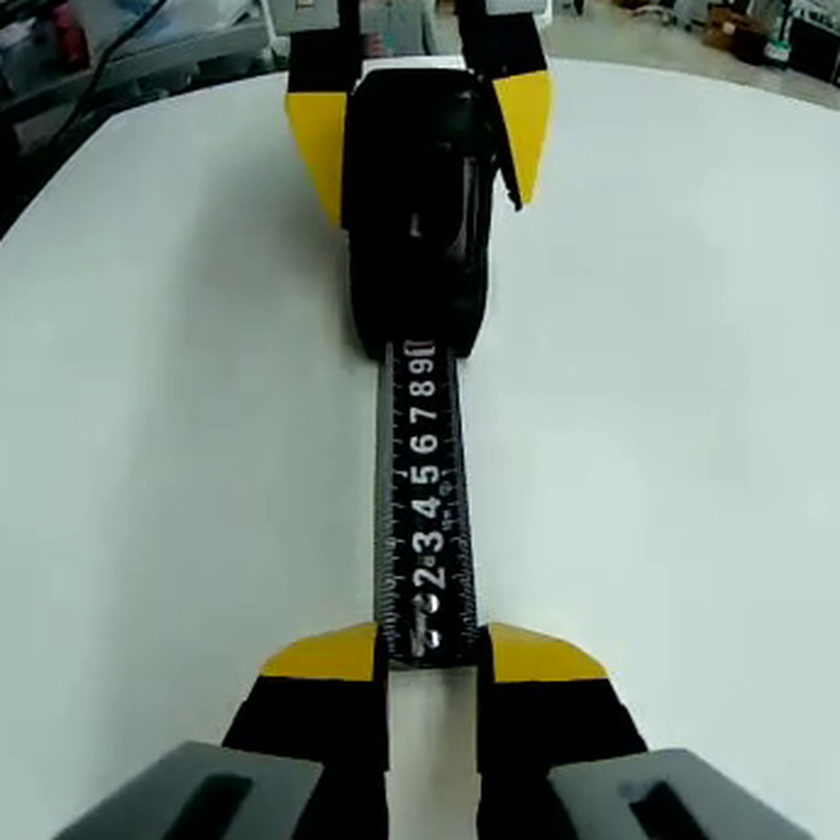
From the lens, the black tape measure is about 11 cm away.
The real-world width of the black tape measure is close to 2 cm.
